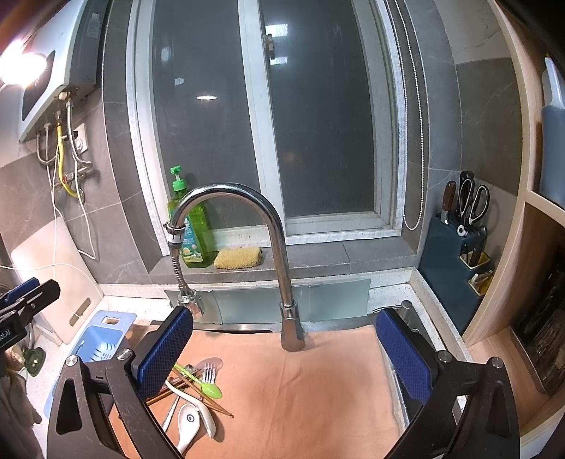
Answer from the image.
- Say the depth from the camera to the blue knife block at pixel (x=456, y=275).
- approximately 359 millimetres
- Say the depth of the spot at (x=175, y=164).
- approximately 555 millimetres
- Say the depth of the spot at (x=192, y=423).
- approximately 243 millimetres
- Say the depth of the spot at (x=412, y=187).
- approximately 507 millimetres
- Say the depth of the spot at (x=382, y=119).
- approximately 511 millimetres
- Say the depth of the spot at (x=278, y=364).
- approximately 363 millimetres
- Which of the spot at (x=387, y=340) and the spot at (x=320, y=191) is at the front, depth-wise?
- the spot at (x=387, y=340)
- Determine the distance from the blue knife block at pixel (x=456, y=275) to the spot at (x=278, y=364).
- approximately 412 millimetres
